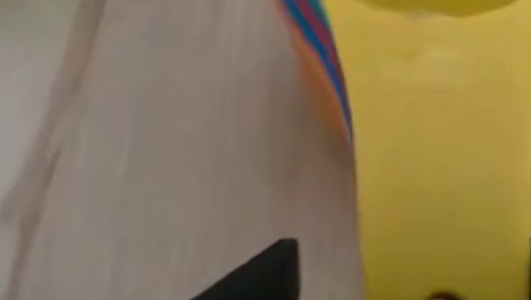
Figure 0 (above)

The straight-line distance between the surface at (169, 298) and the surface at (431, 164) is 9.4cm.
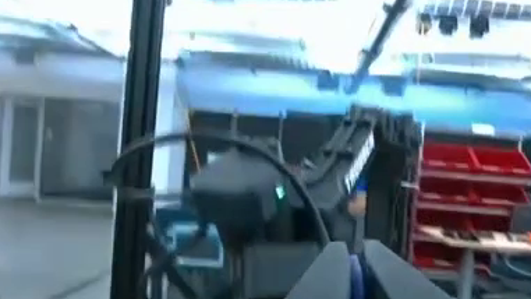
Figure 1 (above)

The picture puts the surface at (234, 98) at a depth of 478.6cm.
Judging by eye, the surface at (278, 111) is 477.2cm from the camera.
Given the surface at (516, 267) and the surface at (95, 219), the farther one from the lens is the surface at (95, 219).
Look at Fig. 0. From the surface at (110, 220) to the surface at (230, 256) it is 4.0cm.
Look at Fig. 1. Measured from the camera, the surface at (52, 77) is 483.2cm away.
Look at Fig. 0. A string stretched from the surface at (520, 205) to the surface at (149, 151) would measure 12.4cm.
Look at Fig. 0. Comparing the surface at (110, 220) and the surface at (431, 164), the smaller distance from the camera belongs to the surface at (431, 164).
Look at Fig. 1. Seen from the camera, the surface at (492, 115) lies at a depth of 452.8cm.
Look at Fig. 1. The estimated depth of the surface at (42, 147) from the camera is 481.2cm.
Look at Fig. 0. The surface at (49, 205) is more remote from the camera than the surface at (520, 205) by 8.7cm.
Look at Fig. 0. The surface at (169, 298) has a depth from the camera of 15.7cm.
